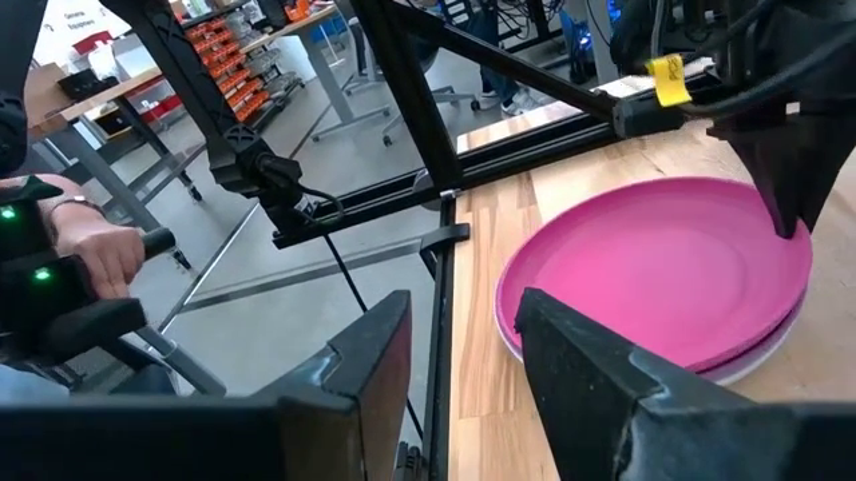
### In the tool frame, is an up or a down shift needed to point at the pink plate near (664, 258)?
down

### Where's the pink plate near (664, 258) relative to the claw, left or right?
right

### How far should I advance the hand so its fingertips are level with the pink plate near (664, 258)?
188 millimeters

